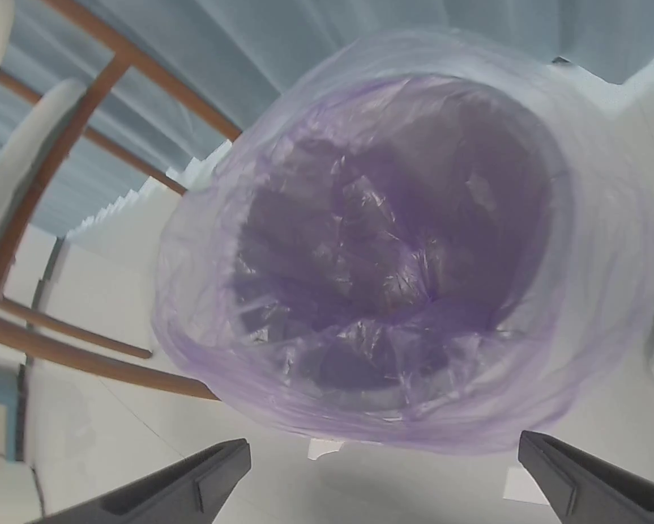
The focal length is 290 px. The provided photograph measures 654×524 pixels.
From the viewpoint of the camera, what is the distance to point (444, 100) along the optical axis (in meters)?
0.162

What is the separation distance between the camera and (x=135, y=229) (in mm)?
1056

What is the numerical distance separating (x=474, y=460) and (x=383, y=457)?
0.367 ft

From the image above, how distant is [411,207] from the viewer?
0.791ft

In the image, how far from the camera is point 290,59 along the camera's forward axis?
48.6cm

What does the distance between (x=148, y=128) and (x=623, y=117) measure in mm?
1049

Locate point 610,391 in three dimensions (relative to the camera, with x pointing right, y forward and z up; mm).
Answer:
(296, 198, -131)

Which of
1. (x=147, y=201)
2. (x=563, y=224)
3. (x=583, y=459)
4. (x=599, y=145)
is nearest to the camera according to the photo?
(x=583, y=459)

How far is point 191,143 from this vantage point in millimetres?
781

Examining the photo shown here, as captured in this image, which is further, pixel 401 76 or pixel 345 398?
pixel 401 76

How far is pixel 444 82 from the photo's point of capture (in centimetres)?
16.0

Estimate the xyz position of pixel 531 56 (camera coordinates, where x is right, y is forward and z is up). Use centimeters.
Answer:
(28.2, 32.3, 31.9)

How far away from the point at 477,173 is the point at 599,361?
25.7cm

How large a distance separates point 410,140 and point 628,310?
0.309 metres

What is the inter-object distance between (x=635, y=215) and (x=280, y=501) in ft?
2.081

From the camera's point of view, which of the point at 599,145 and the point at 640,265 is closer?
the point at 640,265

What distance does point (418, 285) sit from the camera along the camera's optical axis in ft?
0.915

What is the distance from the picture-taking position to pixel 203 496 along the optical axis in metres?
0.062

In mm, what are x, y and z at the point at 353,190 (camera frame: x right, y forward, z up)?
(20, 234, 57)

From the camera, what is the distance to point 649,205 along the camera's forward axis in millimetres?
235

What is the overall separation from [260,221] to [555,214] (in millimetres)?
191

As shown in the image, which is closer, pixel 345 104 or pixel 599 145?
pixel 345 104

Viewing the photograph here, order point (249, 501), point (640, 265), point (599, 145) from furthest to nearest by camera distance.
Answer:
point (249, 501), point (599, 145), point (640, 265)
